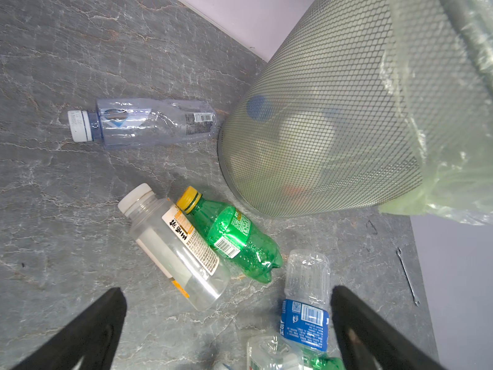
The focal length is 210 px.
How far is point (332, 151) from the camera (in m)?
0.198
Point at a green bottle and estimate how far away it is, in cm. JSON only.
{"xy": [234, 236], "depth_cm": 26.0}
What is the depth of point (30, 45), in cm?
26.1
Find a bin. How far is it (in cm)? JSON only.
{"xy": [324, 128], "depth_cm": 19.4}
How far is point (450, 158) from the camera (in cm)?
13.3
